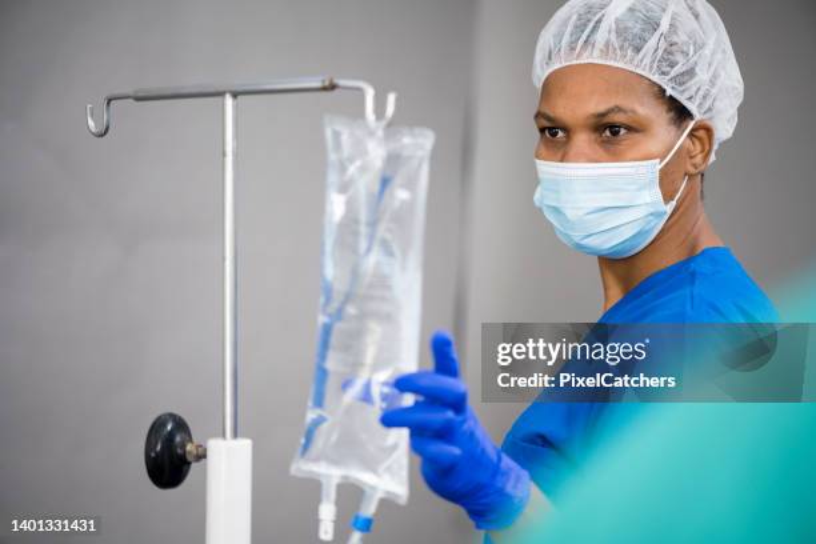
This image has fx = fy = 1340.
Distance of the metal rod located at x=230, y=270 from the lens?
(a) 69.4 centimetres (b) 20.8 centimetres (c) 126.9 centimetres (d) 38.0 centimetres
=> c
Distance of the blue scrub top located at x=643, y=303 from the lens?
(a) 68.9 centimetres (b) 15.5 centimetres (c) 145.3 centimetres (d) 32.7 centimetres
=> c
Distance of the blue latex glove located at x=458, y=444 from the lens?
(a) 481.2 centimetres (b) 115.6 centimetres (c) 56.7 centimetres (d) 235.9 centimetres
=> b
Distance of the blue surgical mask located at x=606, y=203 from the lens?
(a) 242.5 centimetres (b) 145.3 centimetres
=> b
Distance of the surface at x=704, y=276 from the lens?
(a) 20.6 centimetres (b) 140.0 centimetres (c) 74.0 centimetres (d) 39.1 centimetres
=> b
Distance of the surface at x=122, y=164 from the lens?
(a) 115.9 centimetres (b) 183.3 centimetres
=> b
